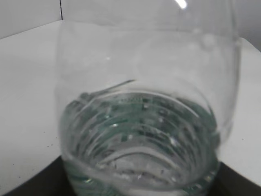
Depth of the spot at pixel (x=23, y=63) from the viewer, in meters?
Approximately 0.348 meters.
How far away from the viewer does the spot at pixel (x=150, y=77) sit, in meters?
It's 0.349 meters away.
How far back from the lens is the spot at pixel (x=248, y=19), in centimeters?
56.4 centimeters or so.
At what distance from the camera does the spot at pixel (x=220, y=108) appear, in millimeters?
About 281 millimeters.
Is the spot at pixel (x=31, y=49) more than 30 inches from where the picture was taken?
no
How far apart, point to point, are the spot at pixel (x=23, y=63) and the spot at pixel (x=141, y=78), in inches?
approx 8.1 inches
